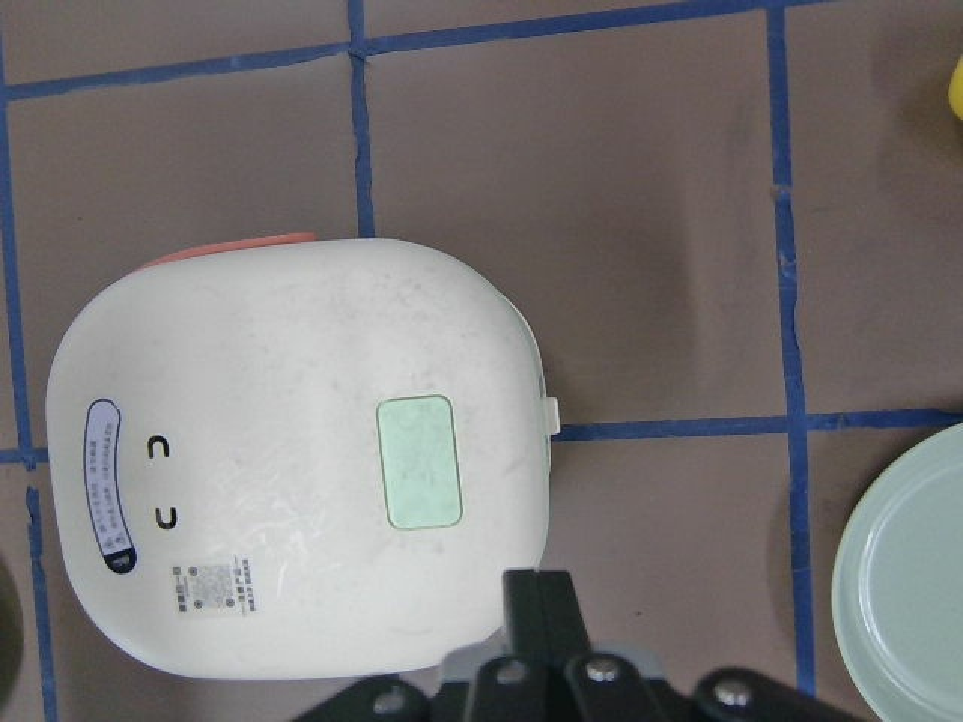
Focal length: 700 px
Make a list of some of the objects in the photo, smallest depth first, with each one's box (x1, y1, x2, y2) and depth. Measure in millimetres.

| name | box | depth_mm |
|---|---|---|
| white rice cooker | [47, 236, 558, 678] | 242 |
| pale green plate | [832, 426, 963, 722] | 387 |

